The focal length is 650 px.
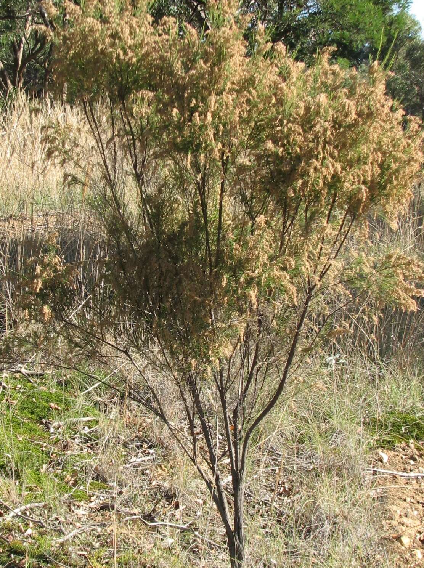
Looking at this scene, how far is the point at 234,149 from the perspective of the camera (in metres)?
2.13

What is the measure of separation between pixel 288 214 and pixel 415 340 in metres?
3.47

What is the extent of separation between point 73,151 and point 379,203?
113 cm

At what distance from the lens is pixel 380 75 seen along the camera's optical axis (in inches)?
86.4

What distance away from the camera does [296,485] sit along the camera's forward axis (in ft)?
11.8

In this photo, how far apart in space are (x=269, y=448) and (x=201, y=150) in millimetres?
2481

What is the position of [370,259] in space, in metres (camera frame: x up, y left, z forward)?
(0.10, -0.62, 2.55)

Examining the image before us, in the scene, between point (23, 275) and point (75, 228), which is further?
point (75, 228)

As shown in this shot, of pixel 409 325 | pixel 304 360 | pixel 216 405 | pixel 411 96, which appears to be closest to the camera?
pixel 304 360

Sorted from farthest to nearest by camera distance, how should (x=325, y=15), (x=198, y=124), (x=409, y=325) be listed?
(x=325, y=15) → (x=409, y=325) → (x=198, y=124)

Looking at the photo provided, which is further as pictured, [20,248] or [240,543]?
[20,248]

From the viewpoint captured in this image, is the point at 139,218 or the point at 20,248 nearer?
the point at 139,218

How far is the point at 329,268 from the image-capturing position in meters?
2.46

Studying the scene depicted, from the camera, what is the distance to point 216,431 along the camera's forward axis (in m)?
3.60

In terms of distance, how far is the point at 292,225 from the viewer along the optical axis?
2345mm

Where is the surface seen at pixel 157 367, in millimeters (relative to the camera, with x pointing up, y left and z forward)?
(-415, 272, 3236)

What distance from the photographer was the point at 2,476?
3127mm

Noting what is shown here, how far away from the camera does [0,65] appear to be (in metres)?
16.0

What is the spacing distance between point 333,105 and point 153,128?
583 millimetres

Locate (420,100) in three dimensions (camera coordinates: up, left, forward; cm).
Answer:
(563, -639, 1998)

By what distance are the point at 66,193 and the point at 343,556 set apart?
4.53 m

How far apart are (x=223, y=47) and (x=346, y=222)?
36.3 inches

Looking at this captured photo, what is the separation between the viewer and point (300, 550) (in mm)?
3016
